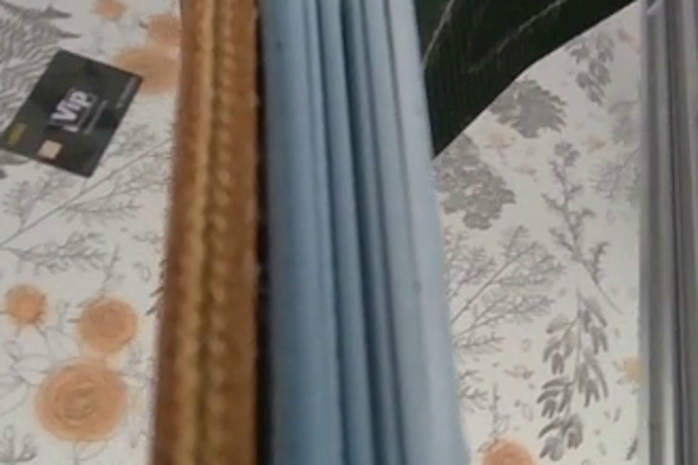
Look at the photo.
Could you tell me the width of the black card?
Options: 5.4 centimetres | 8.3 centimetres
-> 5.4 centimetres
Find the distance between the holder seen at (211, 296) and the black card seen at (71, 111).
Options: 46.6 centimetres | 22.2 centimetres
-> 46.6 centimetres
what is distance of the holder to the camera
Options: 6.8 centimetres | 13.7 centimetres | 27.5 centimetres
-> 6.8 centimetres
